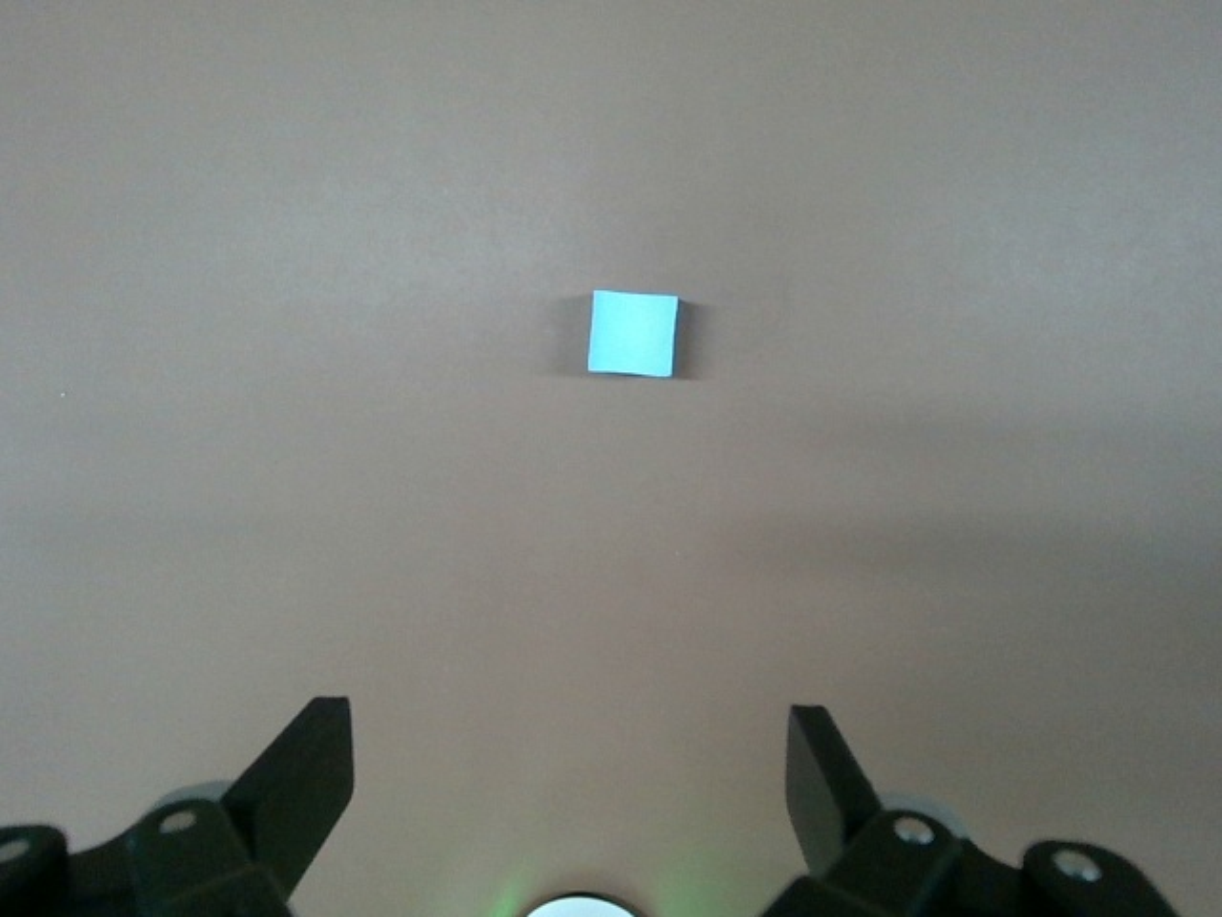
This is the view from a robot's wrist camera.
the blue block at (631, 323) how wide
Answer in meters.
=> Just about 0.06 m.
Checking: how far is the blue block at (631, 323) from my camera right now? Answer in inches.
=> Roughly 21 in.
